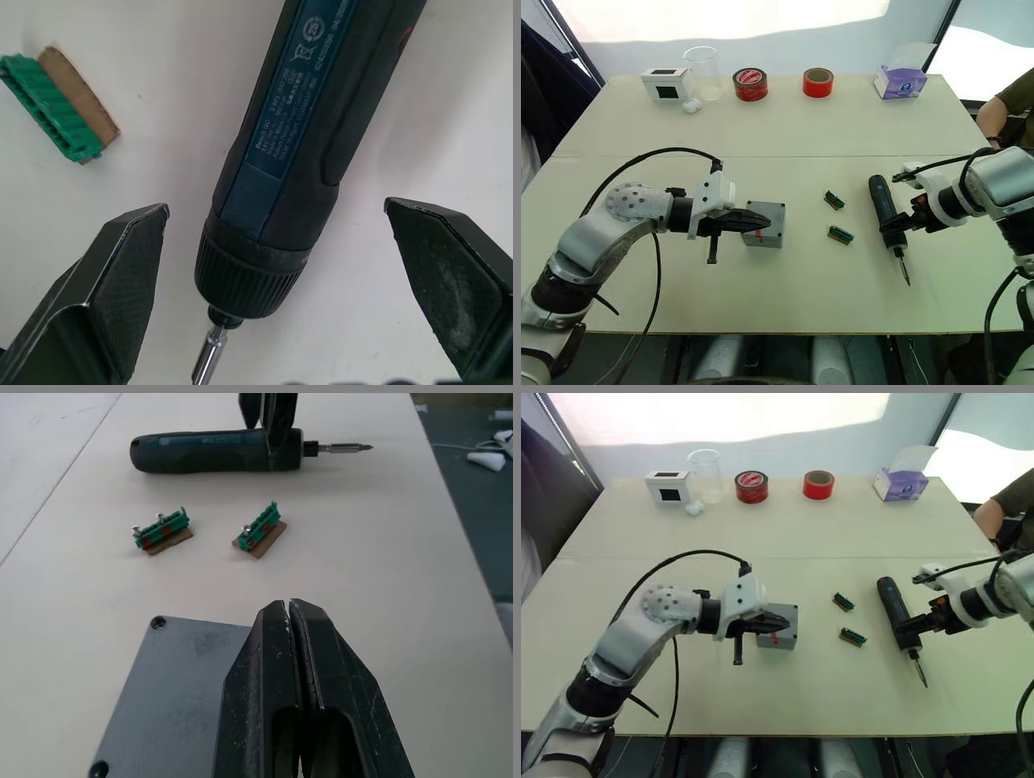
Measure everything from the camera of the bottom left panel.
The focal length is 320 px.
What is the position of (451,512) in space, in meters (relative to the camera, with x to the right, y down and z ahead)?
(0.168, -0.063, 0.269)

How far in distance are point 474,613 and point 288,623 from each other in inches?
7.71

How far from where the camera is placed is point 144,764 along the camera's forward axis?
0.123 m

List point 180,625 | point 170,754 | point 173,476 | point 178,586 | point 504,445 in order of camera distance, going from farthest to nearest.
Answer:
point 504,445
point 173,476
point 178,586
point 180,625
point 170,754

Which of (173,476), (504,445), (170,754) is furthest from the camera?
(504,445)

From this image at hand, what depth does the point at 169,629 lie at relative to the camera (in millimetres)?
157

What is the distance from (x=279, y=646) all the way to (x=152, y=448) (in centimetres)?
29.5

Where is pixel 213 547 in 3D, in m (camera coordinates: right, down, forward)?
(-0.036, -0.032, 0.265)

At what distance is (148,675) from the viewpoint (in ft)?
0.472

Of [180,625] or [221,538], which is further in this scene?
[221,538]

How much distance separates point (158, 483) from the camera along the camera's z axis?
320 millimetres

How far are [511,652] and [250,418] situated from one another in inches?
11.66

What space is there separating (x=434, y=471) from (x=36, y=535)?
0.383 metres

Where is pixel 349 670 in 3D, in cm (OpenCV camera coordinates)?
(1.9, 1.8, 6.5)

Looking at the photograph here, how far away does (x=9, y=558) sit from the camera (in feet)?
0.903

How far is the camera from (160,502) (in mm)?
303

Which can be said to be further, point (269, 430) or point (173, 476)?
point (173, 476)

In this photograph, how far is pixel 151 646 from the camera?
0.152 m

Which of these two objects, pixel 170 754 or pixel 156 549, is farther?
pixel 156 549

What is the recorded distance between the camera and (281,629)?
73mm

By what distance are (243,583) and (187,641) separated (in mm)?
96

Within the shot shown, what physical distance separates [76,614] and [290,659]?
0.221 meters

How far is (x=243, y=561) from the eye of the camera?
254 millimetres
